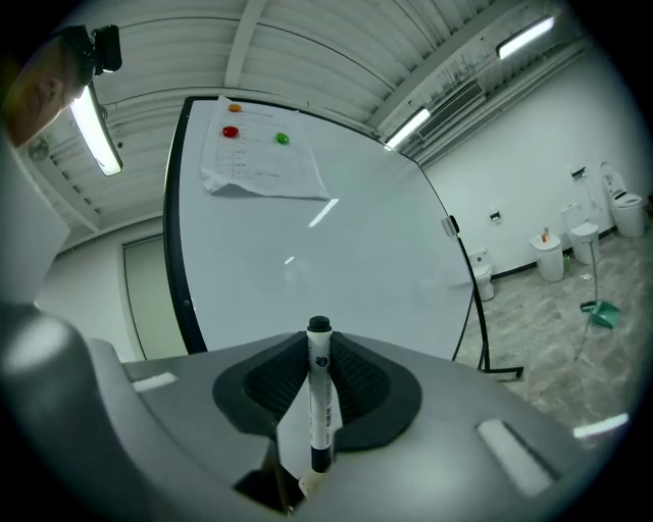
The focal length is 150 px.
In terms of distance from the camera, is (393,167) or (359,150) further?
(393,167)

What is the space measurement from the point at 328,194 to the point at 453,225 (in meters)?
0.872

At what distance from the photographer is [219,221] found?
168 mm

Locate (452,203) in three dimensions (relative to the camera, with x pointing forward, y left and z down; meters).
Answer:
(2.360, -2.425, -1.055)

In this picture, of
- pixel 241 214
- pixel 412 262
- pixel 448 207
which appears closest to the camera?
pixel 241 214

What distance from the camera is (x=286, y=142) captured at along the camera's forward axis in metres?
0.274

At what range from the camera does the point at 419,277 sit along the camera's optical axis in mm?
364

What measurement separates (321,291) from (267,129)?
1.133ft

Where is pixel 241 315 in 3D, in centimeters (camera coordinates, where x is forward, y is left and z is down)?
(15.0, 9.1, 6.2)

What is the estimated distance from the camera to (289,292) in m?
0.187

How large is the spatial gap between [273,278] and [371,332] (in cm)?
17.4

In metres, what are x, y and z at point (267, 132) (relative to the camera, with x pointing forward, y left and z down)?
(0.260, 0.121, -0.267)

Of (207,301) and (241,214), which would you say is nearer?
(207,301)

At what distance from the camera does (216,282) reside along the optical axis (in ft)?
0.483

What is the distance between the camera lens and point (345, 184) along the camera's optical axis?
0.324 metres

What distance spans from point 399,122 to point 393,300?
2.734 m

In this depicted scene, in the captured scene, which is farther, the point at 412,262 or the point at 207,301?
the point at 412,262

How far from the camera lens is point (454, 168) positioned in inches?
83.39

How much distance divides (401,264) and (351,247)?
0.492 ft

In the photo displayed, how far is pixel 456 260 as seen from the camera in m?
0.636

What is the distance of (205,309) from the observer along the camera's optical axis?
133 millimetres

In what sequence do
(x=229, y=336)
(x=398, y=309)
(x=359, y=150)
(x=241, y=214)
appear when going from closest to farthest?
(x=229, y=336)
(x=241, y=214)
(x=398, y=309)
(x=359, y=150)

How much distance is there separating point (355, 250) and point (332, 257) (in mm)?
55
